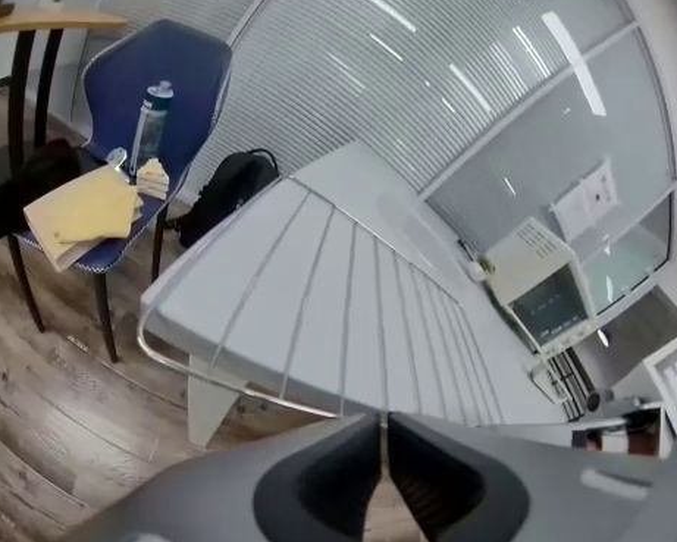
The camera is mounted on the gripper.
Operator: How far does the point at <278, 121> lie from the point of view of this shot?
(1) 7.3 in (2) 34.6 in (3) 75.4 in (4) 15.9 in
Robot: (2)
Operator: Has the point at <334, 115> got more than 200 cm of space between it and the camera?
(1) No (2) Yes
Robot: (1)
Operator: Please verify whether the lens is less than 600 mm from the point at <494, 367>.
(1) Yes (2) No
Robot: (1)
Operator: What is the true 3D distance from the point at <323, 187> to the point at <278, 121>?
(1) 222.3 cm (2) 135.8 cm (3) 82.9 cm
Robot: (3)
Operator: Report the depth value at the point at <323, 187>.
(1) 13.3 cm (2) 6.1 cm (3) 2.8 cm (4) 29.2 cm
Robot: (4)
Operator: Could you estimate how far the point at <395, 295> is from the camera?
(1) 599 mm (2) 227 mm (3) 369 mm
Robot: (2)
